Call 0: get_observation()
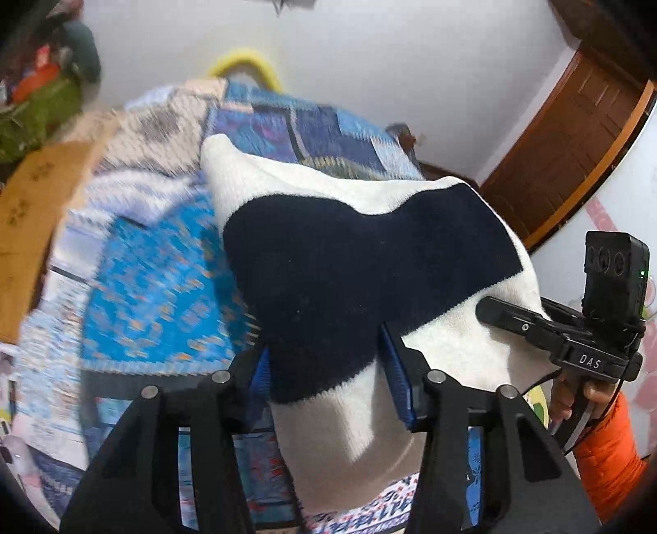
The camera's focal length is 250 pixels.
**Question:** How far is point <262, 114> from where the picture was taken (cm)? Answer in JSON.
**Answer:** {"estimate_cm": 51.0}

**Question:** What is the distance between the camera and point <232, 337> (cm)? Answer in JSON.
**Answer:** {"estimate_cm": 22.3}

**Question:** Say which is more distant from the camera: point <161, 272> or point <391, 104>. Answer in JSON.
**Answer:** {"estimate": "point <391, 104>"}

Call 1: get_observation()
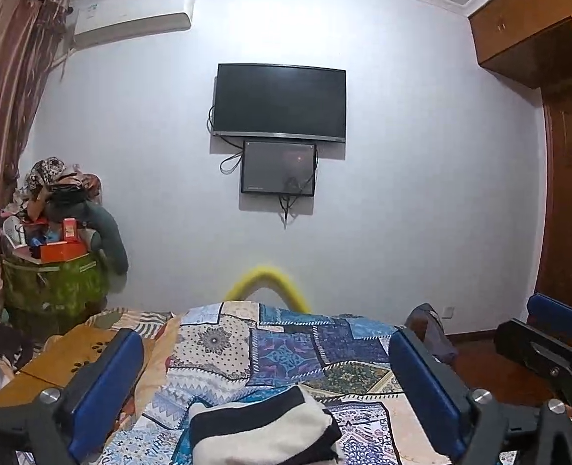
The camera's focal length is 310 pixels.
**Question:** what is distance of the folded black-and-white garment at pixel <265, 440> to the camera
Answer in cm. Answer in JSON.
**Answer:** {"estimate_cm": 36.1}

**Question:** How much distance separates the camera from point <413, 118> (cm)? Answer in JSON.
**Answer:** {"estimate_cm": 173.0}

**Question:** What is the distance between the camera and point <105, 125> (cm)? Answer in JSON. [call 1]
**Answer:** {"estimate_cm": 161.0}

